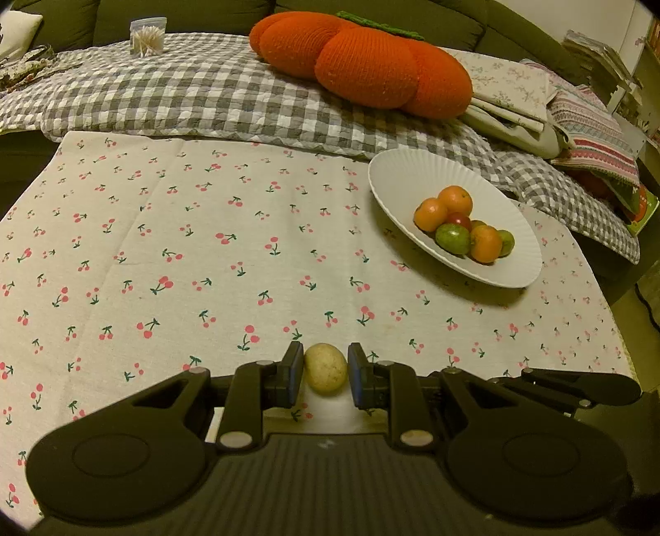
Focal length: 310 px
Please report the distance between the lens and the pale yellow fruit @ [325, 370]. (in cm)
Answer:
15.7 centimetres
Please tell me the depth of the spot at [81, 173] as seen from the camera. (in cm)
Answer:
24.9 centimetres
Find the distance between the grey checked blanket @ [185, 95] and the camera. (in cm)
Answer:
30.2 centimetres
